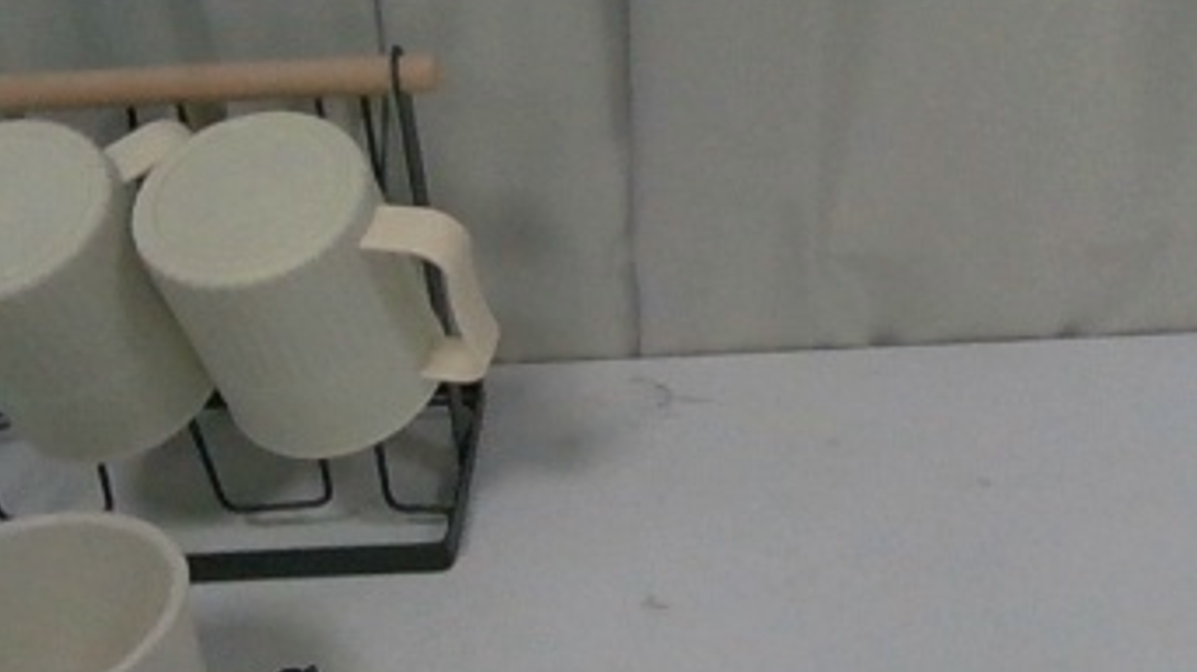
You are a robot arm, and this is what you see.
1. From the camera's view, can you rule out the cup @ 271,239 being to the left of the small white glossy mug @ 19,670?
Yes
2. If this photo were flipped horizontally, which side would the small white glossy mug @ 19,670 be on, right or left?
Right
3. With 12 o'clock as straight ahead, which is closer to the direction of the cup @ 271,239 for a viewer at the camera looking where it looks: 9 o'clock or 3 o'clock?
9 o'clock
